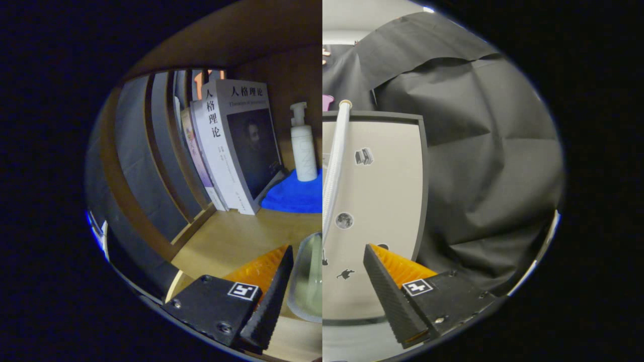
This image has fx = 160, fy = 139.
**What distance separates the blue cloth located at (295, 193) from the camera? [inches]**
Approximately 10.7 inches.

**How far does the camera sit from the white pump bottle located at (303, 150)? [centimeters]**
Around 30.5 centimeters.

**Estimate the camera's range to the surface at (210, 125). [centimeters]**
Around 18.2 centimeters.

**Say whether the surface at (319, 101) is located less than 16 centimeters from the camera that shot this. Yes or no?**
No

